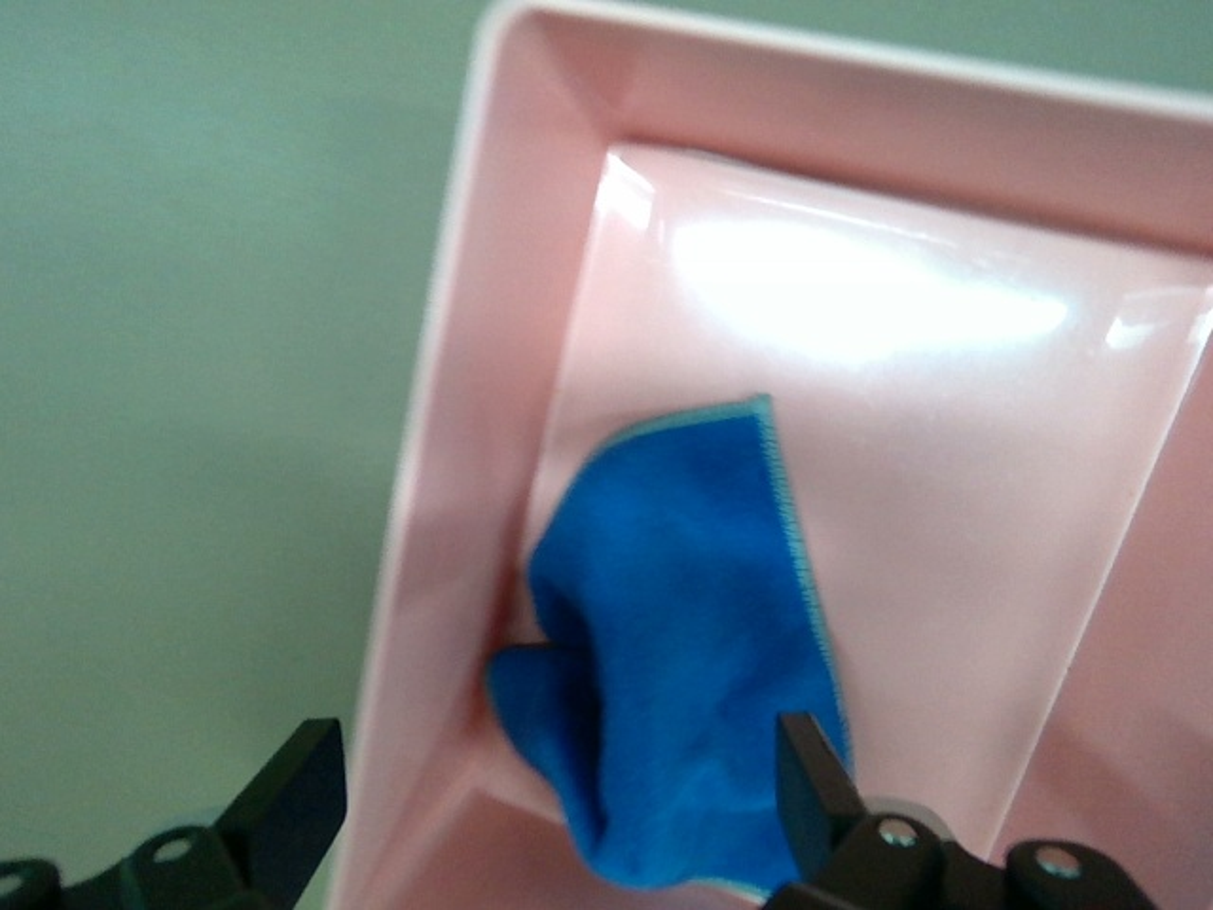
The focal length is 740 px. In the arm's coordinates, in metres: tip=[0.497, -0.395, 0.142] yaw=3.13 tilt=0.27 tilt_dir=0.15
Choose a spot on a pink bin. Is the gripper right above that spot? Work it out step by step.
Pink bin: pixel (944, 254)
Going straight down, the gripper lands at: (661, 568)
Offset right in the picture ≈ 0.098 m
Offset up in the picture ≈ 0.114 m
Picture right, in the arm's axes = (cos(yaw), sin(yaw)) = (cos(3.13), sin(3.13)) = (-1.000, 0.012)
Picture up, in the arm's axes = (-sin(yaw), cos(yaw)) = (-0.012, -1.000)
Move = offset right × picture right + offset up × picture up = 0.098 × (-1.000, 0.012) + 0.114 × (-0.012, -1.000) = (-0.099, -0.113) m
Target = tip + move = (0.497, -0.395) + (-0.099, -0.113) = (0.398, -0.508) m
Distance to move = √((-0.099)² + (-0.113)²) = 0.150 m
Lined up (within 0.02 m)? 0.150 ≥ 0.02, so no
